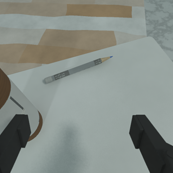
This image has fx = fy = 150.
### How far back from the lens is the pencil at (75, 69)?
24.1 cm.

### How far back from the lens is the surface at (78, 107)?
21.7 cm.

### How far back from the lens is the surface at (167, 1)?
171.0 cm.

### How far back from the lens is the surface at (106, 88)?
23.2 cm.

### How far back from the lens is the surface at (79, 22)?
31.7 cm.

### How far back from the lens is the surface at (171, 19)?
156.4 cm.

